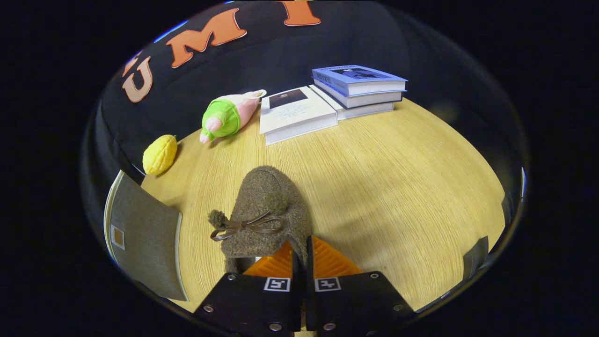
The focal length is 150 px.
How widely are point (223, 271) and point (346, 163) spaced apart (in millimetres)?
266

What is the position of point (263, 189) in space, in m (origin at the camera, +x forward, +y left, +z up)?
(0.152, 0.041, -0.018)

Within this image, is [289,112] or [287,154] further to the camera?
[289,112]

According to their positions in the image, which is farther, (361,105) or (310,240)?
(361,105)

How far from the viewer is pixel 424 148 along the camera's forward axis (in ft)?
0.70

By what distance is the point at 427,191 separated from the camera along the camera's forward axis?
0.541ft

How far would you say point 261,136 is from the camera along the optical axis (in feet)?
1.11

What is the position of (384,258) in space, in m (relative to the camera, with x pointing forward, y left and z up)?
(0.129, -0.091, -0.108)

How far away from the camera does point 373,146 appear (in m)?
0.24

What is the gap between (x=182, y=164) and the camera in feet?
1.24

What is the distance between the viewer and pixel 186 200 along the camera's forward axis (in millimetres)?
266

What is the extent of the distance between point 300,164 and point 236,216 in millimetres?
148

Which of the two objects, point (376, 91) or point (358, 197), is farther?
point (376, 91)

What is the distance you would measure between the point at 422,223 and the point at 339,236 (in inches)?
4.35

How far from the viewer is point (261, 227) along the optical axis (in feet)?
0.39

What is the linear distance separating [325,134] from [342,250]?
236mm

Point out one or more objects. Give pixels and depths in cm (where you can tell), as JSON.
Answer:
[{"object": "shoe", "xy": [262, 212], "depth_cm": 13.1}, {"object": "table", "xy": [397, 187], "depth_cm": 18.3}, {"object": "storage box", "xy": [142, 234]}]

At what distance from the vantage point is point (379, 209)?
171 millimetres
